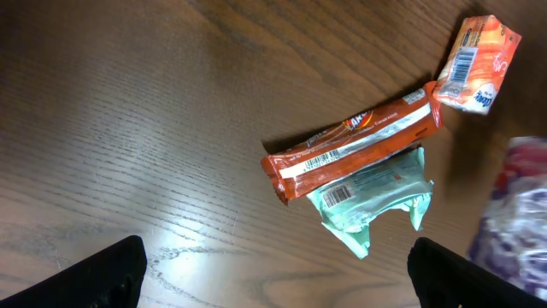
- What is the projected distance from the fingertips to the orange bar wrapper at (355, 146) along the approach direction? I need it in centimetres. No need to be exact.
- 15 cm
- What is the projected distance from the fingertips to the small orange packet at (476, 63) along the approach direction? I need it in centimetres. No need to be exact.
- 17 cm
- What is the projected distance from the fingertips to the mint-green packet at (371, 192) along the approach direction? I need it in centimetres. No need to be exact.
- 13 cm
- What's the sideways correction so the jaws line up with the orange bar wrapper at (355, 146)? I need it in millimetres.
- right by 69 mm
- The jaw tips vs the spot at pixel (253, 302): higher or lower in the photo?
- higher
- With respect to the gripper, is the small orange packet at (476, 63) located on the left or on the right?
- right
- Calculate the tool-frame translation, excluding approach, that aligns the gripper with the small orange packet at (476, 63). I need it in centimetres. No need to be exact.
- right by 17 cm, up by 4 cm
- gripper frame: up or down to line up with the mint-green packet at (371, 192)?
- down
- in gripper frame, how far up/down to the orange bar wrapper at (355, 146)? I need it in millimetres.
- down by 28 mm
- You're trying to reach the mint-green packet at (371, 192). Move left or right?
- right
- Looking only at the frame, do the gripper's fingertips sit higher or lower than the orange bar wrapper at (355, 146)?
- lower
